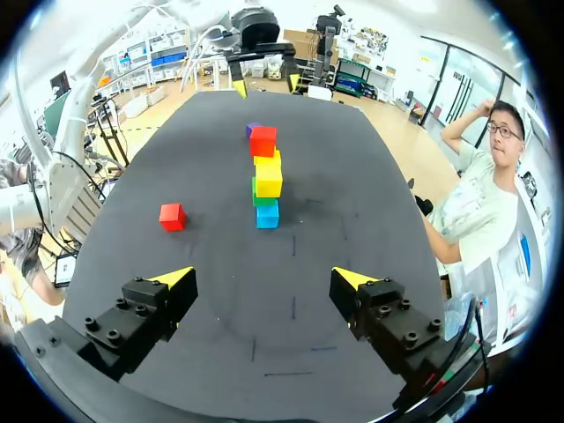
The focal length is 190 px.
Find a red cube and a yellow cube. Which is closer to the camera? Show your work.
Red cube: at (173, 216), depth ~ 23.9 cm
Yellow cube: at (269, 174), depth ~ 21.7 cm
Compare the depths: 21.7 < 23.9
Answer: yellow cube
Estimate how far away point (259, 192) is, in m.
0.225
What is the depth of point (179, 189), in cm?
30.8
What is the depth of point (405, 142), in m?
2.016
